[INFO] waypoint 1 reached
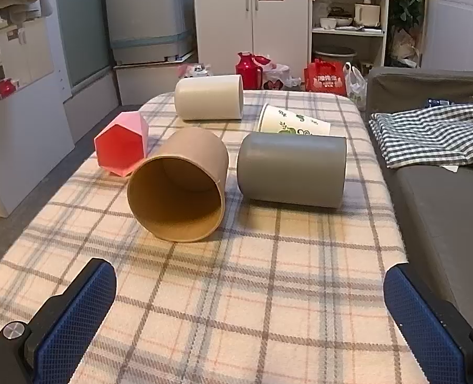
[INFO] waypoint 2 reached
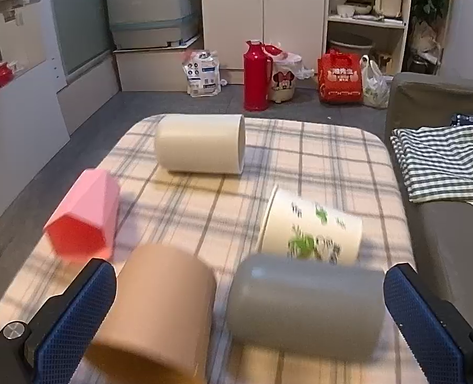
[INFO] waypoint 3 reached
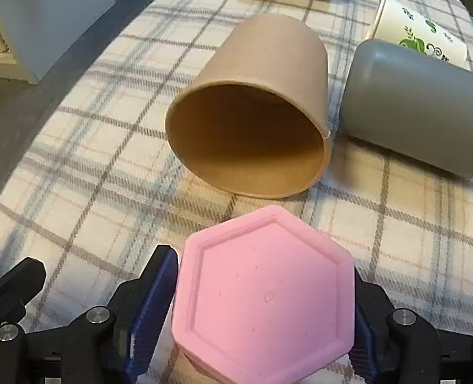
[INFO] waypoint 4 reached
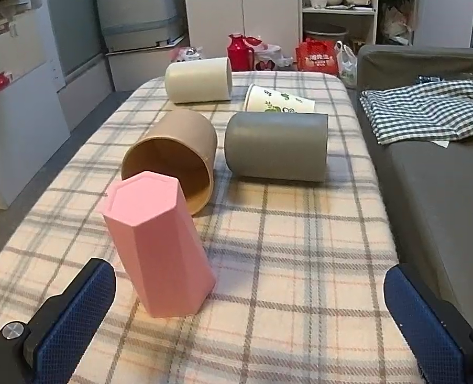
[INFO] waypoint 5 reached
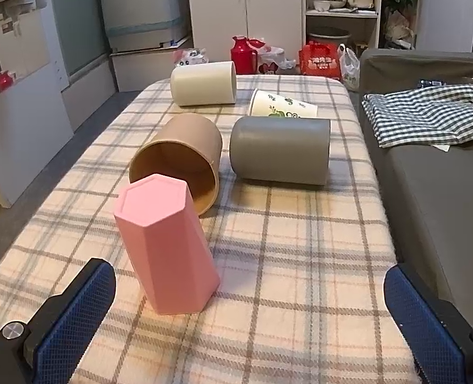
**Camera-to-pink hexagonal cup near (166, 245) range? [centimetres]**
Approximately 19.8 centimetres

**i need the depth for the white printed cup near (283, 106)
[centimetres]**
Approximately 37.7 centimetres

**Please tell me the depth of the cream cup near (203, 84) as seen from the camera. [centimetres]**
Approximately 48.9 centimetres

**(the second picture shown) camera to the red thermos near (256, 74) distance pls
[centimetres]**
Approximately 150.7 centimetres

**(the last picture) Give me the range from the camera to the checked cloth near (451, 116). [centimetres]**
Approximately 75.5 centimetres

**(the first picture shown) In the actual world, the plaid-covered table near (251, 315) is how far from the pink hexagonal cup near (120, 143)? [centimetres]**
Approximately 25.7 centimetres

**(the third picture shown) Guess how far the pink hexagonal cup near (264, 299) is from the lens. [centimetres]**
Approximately 8.2 centimetres

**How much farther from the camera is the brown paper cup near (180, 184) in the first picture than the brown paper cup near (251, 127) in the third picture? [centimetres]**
13.3 centimetres

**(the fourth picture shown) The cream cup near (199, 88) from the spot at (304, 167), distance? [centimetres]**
Approximately 25.7 centimetres

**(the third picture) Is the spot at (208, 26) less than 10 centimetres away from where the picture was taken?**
Nope

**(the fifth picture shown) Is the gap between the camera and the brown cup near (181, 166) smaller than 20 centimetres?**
Nope

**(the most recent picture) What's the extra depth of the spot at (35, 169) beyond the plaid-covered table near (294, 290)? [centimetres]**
Approximately 108.4 centimetres

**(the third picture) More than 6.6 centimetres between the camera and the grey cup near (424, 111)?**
Yep

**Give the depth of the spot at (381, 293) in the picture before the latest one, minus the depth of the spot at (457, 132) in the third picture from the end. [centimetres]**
7.0 centimetres

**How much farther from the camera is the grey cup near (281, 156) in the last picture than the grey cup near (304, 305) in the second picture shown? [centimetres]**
12.7 centimetres

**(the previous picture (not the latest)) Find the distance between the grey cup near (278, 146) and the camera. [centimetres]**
Approximately 30.6 centimetres

